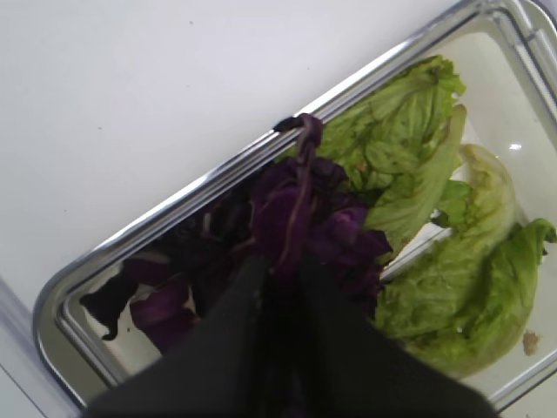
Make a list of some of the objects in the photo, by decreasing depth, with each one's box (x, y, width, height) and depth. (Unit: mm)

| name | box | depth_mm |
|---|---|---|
| green lettuce leaf | [432, 180, 39, 48] | 201 |
| green lettuce leaf | [375, 145, 141, 194] | 194 |
| clear plastic container | [36, 0, 521, 409] | 189 |
| green lettuce leaf | [366, 105, 100, 154] | 184 |
| green lettuce leaf | [407, 219, 150, 159] | 182 |
| green lettuce leaf | [318, 56, 147, 135] | 181 |

